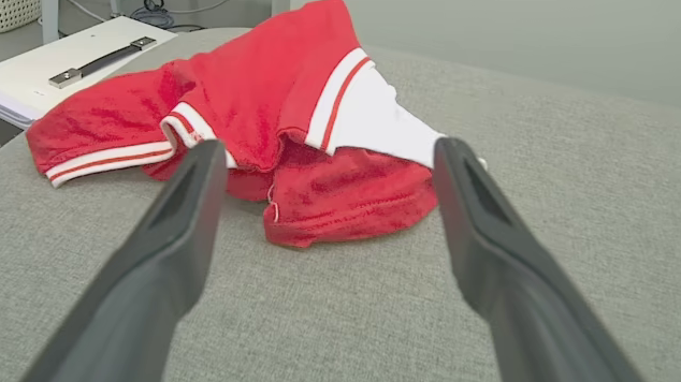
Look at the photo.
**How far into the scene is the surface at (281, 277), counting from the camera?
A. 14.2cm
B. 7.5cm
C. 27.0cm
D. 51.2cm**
C. 27.0cm

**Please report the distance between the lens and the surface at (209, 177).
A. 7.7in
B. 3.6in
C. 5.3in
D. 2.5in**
B. 3.6in

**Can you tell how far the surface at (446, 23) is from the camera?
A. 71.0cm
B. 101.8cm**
A. 71.0cm

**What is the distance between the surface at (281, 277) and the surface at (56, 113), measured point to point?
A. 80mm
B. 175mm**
B. 175mm

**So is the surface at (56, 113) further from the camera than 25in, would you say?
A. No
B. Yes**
A. No

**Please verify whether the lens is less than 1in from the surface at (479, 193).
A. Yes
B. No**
B. No

